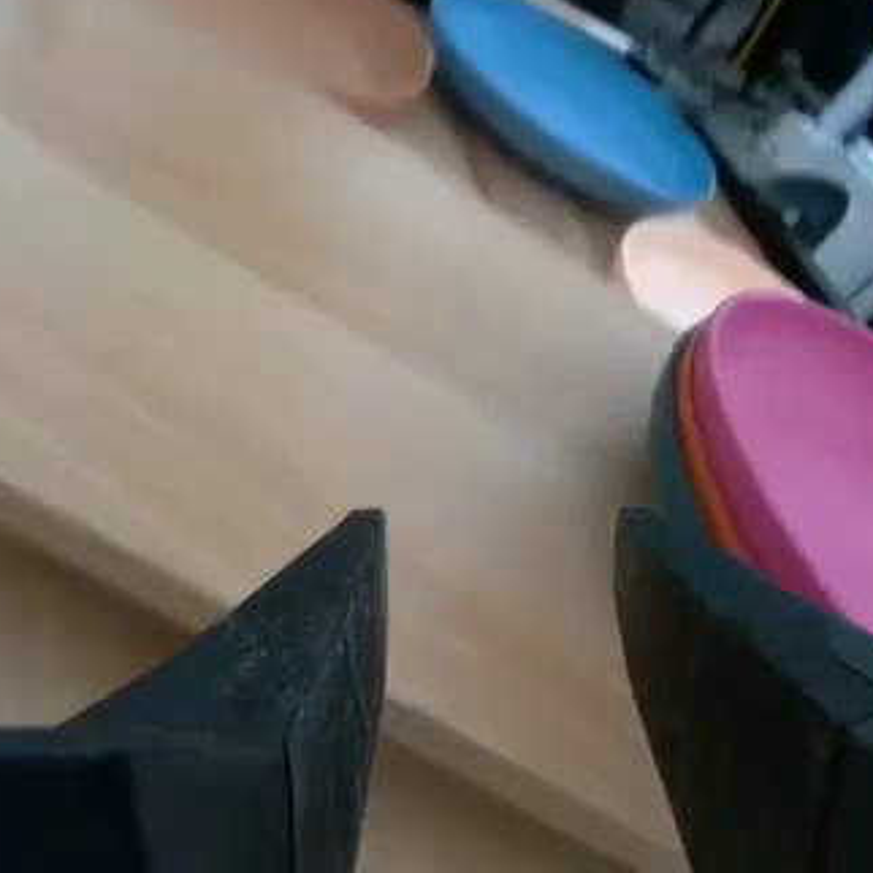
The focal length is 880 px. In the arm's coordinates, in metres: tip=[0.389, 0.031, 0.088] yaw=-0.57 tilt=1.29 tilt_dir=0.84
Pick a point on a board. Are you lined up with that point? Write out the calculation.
Board: at (55, 250)
Going straight down, the gripper lands at: (326, 741)
Error right in the image ≈ -0.074 m
Error up in the image ≈ 0.087 m
Image right, in the arm's axes = (cos(yaw), sin(yaw)) = (cos(-0.57), sin(-0.57)) = (0.842, -0.540)
Image up, in the arm's axes = (-sin(yaw), cos(yaw)) = (0.540, 0.842)
Move = error right × image right + error up × image up = -0.074 × (0.842, -0.540) + 0.087 × (0.540, 0.842) = (-0.015, 0.113) m
New position = tip + move = (0.389, 0.031) + (-0.015, 0.113) = (0.374, 0.144) m
Length of the move = √((-0.015)² + 0.113²) = 0.114 m
Lined up (within 0.02 m)? 0.114 ≥ 0.02, so no
